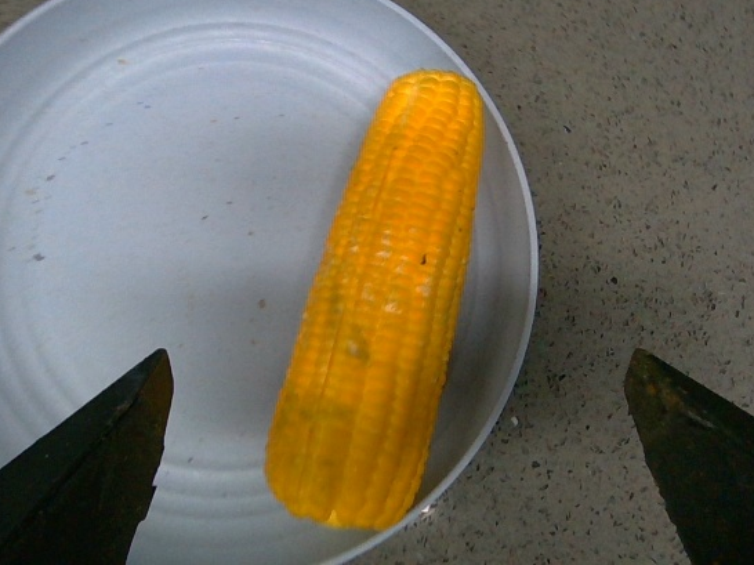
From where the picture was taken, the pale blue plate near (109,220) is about 21.2 centimeters away.
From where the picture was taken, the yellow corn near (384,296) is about 16.7 centimeters away.
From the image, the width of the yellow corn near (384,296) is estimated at 4.8 centimeters.
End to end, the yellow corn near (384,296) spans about 14.9 centimeters.
